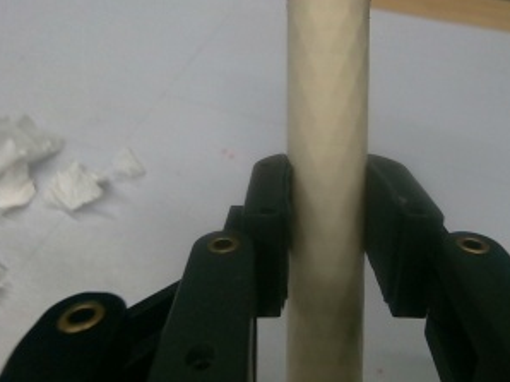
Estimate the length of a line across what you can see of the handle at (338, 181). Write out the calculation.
Actual span ≈ 1.7 cm
Edges: (295, 181), (363, 181)
Span in the image = 363 - 295 = 68 px
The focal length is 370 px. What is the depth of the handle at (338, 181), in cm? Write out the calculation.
Distance from the camera = focal length · actual span / span in the image = 370 · 1.7 / 68 = 9.2 cm
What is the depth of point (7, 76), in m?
0.261
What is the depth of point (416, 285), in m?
0.077
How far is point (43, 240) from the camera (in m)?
0.187
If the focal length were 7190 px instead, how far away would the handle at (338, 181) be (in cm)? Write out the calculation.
Distance from the camera = focal length · actual span / span in the image = 7190 · 1.7 / 68 = 179.8 cm
